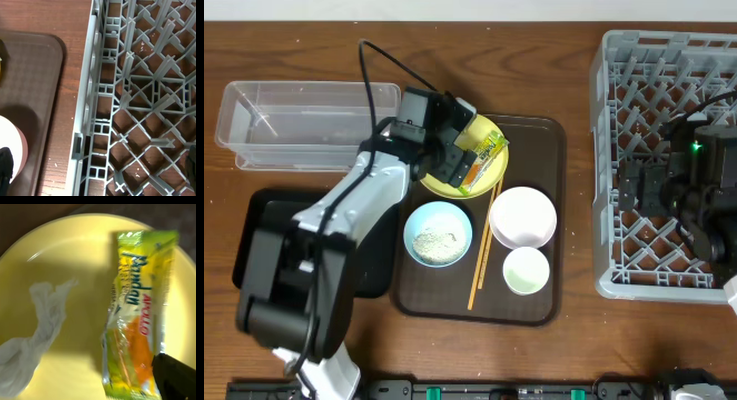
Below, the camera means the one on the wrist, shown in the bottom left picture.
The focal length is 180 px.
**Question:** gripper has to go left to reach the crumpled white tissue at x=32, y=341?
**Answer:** yes

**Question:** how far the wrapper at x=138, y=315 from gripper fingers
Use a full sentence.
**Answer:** Measured at the fingertips, my distance to the wrapper at x=138, y=315 is 68 mm.

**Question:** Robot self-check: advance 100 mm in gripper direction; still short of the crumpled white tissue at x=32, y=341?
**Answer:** no

